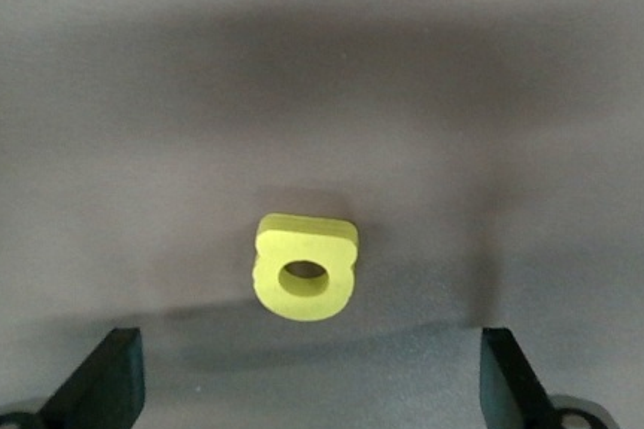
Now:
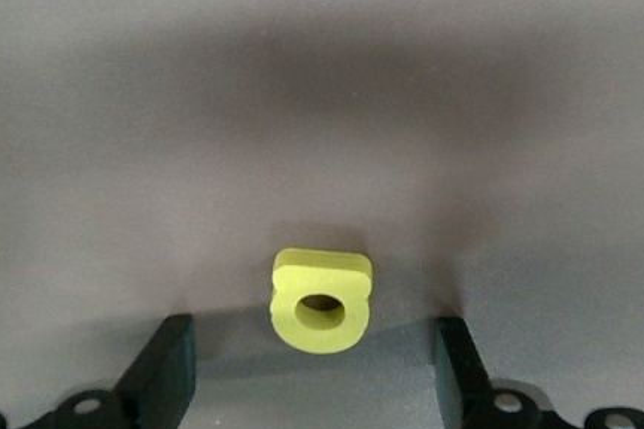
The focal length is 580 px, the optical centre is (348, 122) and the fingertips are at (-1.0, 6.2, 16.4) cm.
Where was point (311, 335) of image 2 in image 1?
[295, 302]
